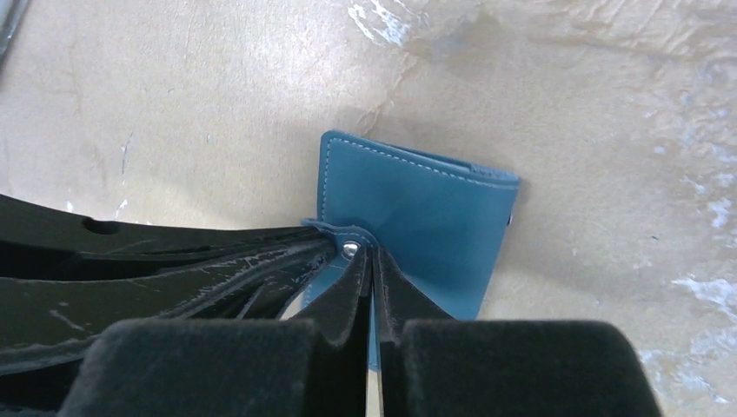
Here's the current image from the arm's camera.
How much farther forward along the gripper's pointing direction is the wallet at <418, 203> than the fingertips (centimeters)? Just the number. 1.1
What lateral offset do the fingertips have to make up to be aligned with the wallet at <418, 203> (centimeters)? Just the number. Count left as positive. -1.8
